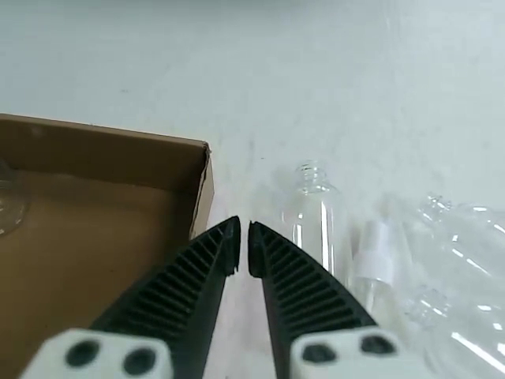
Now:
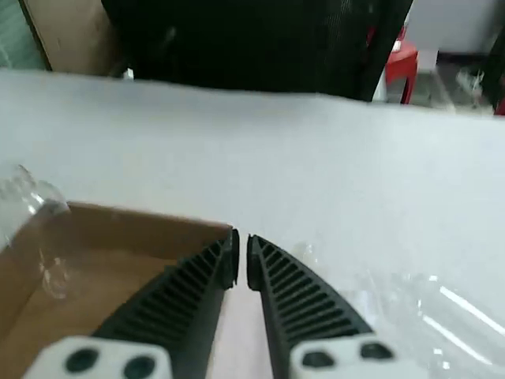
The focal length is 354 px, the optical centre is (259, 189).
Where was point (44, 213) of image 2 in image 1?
out of view
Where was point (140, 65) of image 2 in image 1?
out of view
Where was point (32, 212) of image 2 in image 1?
out of view
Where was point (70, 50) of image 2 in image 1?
out of view
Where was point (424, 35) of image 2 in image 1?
out of view
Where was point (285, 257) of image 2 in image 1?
on the gripper
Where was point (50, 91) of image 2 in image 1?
out of view
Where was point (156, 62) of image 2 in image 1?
out of view
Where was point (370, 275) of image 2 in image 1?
[392, 202]
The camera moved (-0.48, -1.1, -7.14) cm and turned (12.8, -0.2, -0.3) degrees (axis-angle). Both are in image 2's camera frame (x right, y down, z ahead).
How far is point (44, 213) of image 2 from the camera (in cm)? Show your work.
Match in image 1: out of view, so can't triangulate
Depth ≈ 22.9 cm
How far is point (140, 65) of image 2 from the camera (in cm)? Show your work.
Match in image 1: out of view, so can't triangulate
Depth ≈ 62.1 cm
